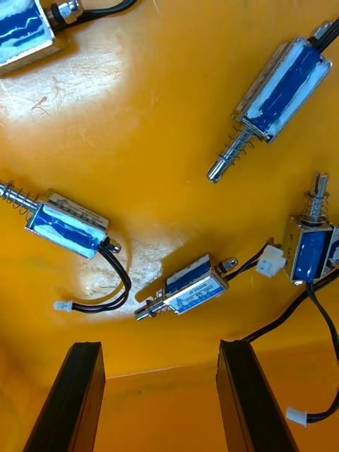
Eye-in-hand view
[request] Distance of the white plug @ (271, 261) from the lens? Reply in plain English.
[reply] It's roughly 13.0 cm from the lens.
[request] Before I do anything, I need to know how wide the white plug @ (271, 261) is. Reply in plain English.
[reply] Probably around 1.2 cm.
